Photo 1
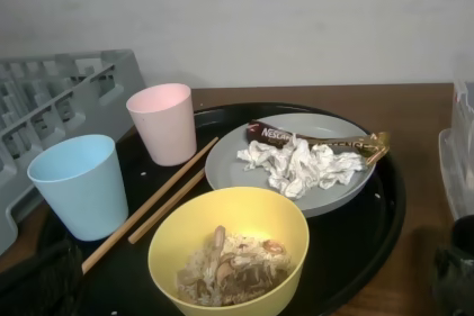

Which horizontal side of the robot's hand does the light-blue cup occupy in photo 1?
left
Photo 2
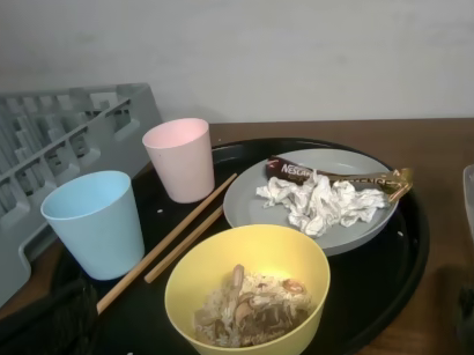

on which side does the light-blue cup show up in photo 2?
left
